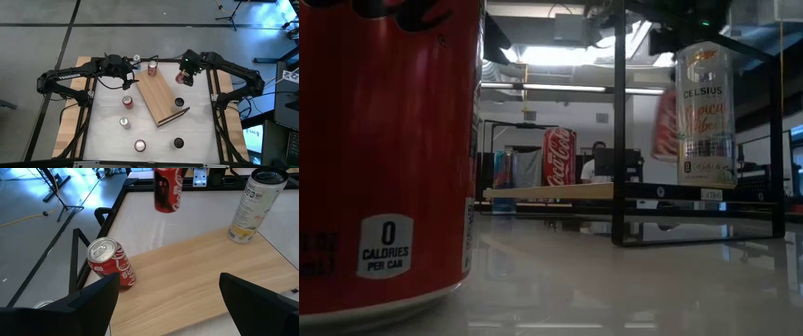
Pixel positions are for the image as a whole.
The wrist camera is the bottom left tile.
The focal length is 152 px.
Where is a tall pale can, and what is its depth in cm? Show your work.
Position in the image: (253, 206)
Endpoints: (242, 194), (269, 210)
Apparent size = √((269 − 242)² + (210 − 194)²) = 31 px
Real size ≈ 5.7 cm
Depth = focal length × real size ÷ apparent size = 152 × 5.7 ÷ 31 = 27.9 cm
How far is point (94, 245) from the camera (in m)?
0.264
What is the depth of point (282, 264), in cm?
31.6
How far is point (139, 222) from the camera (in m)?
0.528
